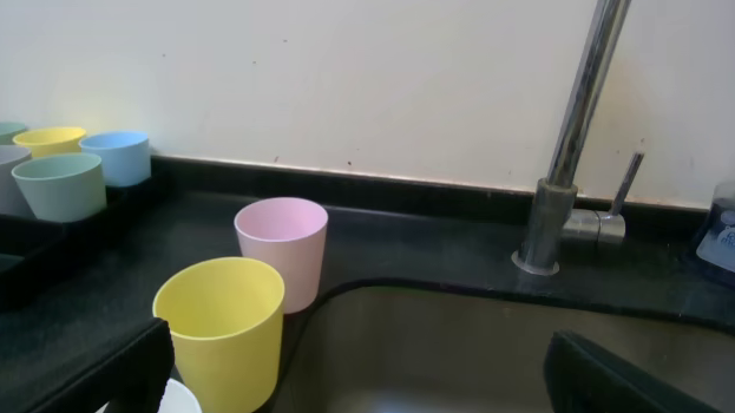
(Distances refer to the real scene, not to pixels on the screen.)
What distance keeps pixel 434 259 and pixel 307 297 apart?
14.8 cm

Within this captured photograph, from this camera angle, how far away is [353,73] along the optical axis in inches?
18.67

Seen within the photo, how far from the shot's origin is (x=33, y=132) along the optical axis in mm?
482

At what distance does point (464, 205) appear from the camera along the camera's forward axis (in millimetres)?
491

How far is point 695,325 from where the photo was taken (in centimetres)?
35.0

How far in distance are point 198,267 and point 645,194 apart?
523 millimetres

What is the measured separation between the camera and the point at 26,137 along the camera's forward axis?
470 millimetres

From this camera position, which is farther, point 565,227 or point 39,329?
point 565,227

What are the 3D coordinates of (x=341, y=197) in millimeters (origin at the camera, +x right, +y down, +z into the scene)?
(-34, -12, 512)

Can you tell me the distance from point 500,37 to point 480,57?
0.029 meters

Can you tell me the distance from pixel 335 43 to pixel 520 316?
0.363 m

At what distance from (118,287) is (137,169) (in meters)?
0.175

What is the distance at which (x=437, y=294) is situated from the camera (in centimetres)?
37.0

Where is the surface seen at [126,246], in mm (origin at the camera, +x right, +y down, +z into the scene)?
(-261, 43, 412)

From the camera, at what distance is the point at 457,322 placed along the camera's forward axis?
33.9cm

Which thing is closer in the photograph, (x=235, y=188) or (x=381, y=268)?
(x=381, y=268)

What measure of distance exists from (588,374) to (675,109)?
50.2cm

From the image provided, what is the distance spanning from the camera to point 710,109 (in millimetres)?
442

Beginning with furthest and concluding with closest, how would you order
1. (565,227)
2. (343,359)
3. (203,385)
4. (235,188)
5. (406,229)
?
1. (235,188)
2. (406,229)
3. (565,227)
4. (343,359)
5. (203,385)

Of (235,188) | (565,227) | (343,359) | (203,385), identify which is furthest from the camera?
(235,188)

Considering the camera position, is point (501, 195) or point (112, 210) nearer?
point (112, 210)

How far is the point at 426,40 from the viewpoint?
1.472 feet

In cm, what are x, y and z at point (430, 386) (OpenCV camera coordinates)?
(4.6, 13.4, 28.4)
